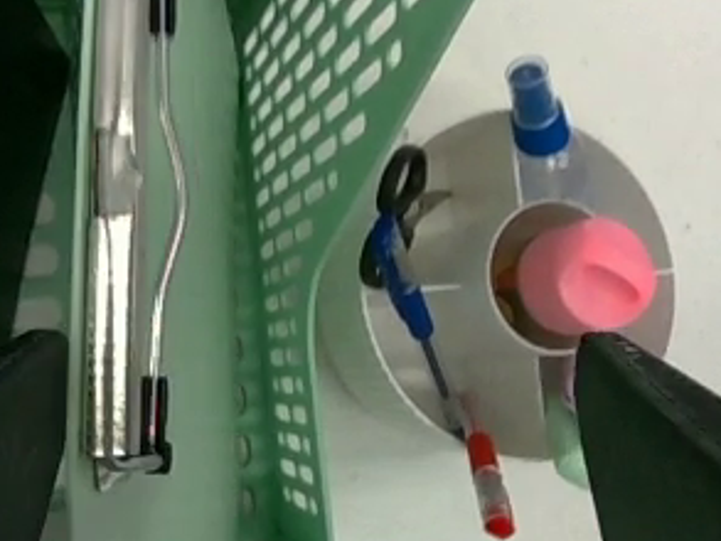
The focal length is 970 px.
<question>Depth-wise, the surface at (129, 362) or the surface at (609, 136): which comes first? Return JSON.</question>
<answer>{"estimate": "surface at (129, 362)"}</answer>
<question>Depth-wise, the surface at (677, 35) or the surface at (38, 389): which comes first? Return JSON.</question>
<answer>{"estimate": "surface at (38, 389)"}</answer>
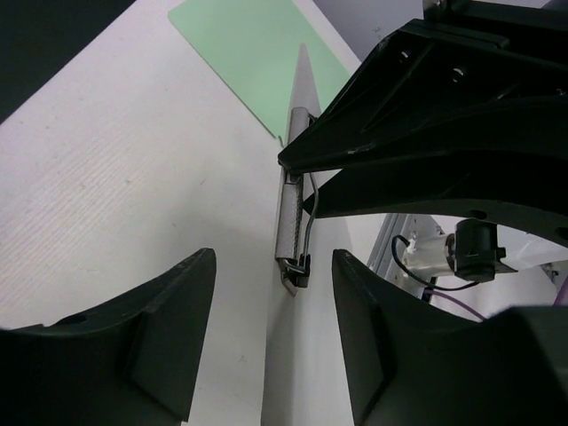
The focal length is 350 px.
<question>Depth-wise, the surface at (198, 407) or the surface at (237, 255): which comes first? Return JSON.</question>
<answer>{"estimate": "surface at (198, 407)"}</answer>
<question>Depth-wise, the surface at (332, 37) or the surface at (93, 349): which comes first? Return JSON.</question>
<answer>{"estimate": "surface at (93, 349)"}</answer>
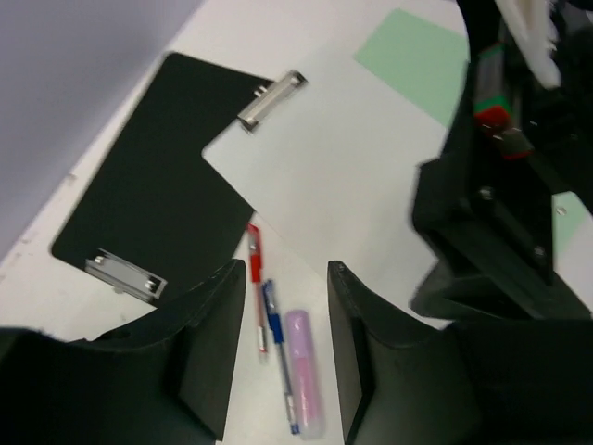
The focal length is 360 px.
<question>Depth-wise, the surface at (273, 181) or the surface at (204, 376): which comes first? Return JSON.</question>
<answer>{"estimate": "surface at (204, 376)"}</answer>
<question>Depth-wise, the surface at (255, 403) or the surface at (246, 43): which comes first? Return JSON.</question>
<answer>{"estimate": "surface at (255, 403)"}</answer>
